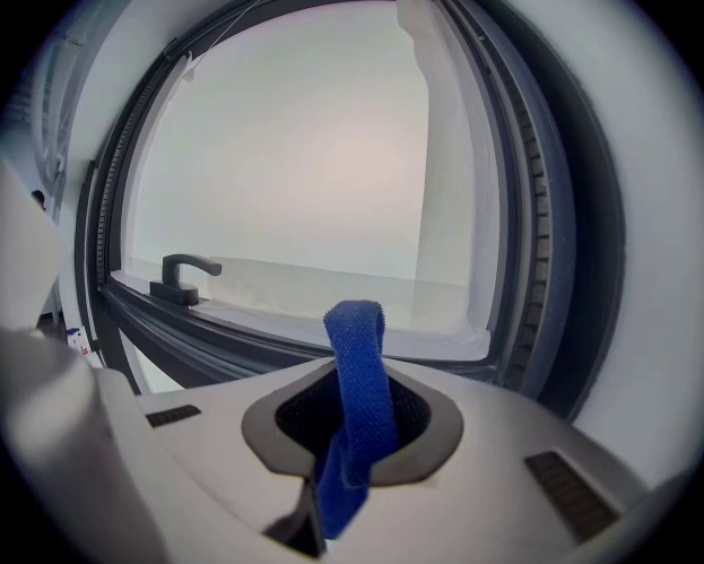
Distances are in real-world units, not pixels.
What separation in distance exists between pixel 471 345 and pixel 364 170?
0.616 feet

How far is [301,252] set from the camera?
170 millimetres

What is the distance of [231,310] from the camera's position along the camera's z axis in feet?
0.577

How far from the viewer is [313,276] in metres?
0.171

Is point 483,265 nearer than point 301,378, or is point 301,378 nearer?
point 301,378

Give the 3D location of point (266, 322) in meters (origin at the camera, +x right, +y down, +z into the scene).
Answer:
(-0.087, 0.042, 0.161)

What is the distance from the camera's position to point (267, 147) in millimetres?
161

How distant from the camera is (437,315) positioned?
15.3 cm

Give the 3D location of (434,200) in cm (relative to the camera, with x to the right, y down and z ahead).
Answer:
(7.7, -7.6, 13.9)

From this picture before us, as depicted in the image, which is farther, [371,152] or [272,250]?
[272,250]

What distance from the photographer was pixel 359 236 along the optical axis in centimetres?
15.9

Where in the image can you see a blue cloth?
[356,395]

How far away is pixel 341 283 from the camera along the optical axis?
0.168 metres

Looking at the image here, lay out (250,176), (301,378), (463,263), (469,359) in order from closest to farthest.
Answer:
(301,378) < (469,359) < (463,263) < (250,176)

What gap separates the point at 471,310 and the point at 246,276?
24.1 cm

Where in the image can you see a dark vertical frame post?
(546,220)

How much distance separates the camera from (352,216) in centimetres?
15.7

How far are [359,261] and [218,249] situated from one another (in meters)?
0.184

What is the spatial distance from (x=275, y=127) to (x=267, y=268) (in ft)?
0.585
